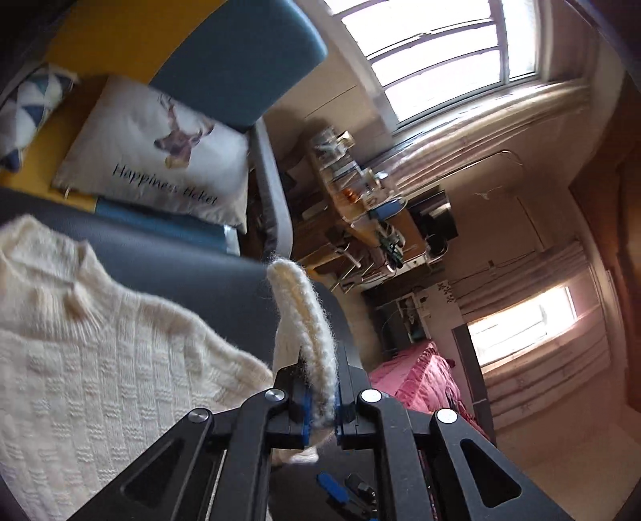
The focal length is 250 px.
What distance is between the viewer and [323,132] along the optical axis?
38.92 inches

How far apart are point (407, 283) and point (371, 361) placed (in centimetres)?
102.2

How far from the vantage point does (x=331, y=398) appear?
0.082 m

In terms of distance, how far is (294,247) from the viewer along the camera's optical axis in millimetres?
1136

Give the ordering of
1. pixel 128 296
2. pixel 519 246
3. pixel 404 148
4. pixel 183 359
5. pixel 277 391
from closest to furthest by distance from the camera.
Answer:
pixel 277 391 → pixel 128 296 → pixel 183 359 → pixel 404 148 → pixel 519 246

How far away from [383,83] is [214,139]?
967 mm

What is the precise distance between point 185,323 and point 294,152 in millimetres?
1116

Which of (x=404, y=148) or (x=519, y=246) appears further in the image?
(x=519, y=246)

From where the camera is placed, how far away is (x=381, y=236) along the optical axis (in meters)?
1.541

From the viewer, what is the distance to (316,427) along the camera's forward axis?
7.8 centimetres

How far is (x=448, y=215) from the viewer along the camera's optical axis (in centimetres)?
210.1

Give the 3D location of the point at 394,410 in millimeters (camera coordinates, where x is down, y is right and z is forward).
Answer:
(41, 23, 68)

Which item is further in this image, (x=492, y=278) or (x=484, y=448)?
(x=492, y=278)

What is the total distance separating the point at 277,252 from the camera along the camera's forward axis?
0.547 metres

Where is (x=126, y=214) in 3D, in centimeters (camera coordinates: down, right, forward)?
(-14.3, -41.3, 39.3)

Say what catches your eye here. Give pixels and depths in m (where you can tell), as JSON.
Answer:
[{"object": "deer-print pillow", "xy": [160, 148], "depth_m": 0.384}, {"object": "cluttered wooden shelf", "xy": [360, 208]}, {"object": "cream knit sweater", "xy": [100, 380]}, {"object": "pink cloth", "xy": [416, 380], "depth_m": 1.131}]

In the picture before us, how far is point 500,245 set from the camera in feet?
7.313

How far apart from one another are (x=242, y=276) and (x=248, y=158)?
44.9 centimetres
